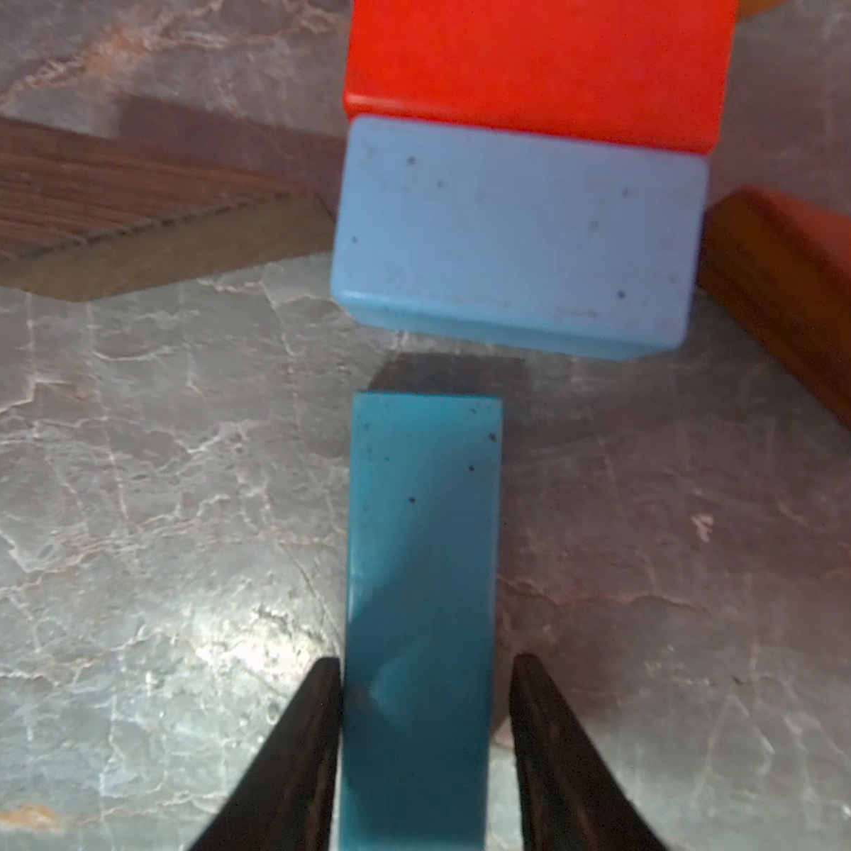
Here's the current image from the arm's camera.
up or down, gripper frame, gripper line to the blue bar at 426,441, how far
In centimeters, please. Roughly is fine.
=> up: 4 cm
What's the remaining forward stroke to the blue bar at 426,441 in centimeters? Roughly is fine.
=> 2 cm
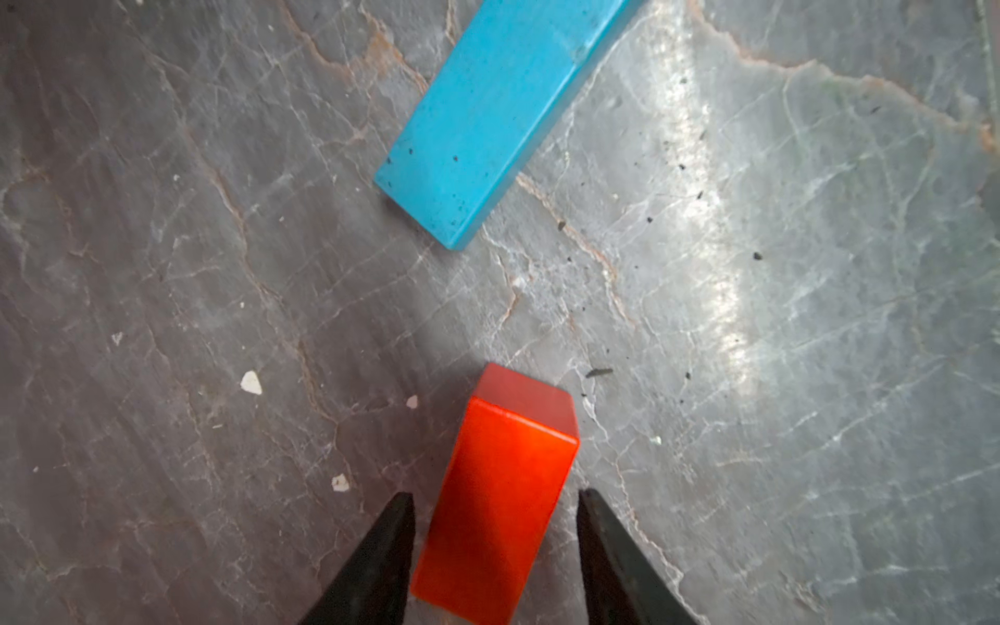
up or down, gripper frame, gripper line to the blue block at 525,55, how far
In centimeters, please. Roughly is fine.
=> up: 10 cm
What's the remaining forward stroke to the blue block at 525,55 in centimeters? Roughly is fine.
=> 4 cm
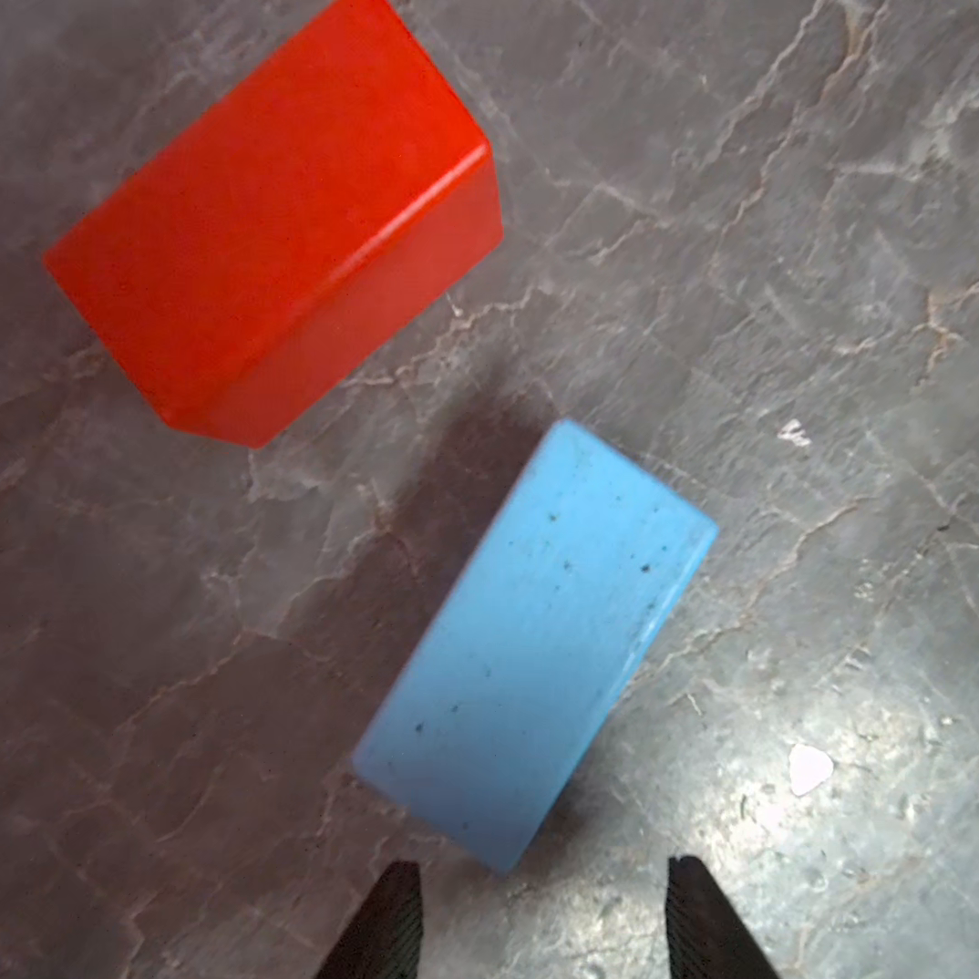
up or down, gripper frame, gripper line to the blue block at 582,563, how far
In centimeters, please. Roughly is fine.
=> up: 4 cm
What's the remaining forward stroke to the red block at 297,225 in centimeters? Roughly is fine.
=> 3 cm
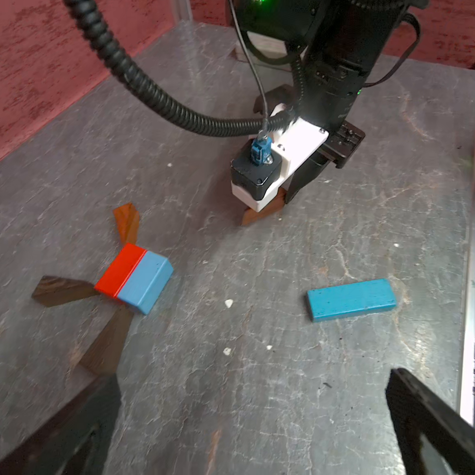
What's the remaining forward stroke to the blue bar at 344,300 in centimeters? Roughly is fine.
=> 17 cm
